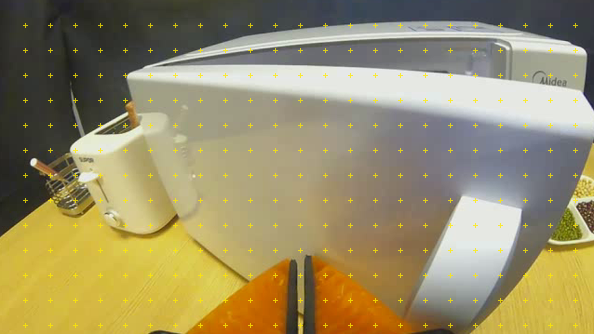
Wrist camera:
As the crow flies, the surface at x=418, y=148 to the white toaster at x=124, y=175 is 0.357 m.
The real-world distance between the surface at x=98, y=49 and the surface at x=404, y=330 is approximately 0.957 m.
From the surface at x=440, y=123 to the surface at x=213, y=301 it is 0.289 m.
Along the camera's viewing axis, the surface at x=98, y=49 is 0.678 m out.
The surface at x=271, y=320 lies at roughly 0.095 m from the camera.
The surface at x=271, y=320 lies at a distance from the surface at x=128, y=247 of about 0.369 m.
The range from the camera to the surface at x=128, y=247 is 0.374 m.
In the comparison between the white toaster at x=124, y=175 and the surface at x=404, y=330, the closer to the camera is the surface at x=404, y=330.
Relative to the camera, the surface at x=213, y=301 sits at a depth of 0.275 m.
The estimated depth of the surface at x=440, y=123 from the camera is 0.083 m.
